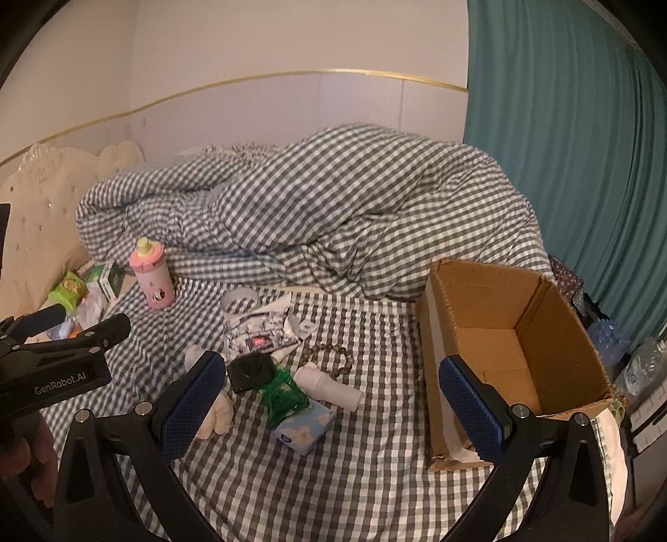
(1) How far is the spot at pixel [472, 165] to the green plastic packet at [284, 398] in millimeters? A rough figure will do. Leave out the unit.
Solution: 588
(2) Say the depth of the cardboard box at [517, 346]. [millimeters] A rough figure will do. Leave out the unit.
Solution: 389
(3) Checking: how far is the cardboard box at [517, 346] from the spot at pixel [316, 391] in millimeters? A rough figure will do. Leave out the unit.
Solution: 381
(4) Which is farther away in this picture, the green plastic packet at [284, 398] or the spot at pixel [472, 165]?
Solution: spot at pixel [472, 165]
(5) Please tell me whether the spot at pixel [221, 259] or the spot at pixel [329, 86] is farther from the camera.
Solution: spot at pixel [329, 86]
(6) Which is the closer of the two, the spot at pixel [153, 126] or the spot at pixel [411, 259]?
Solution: spot at pixel [411, 259]
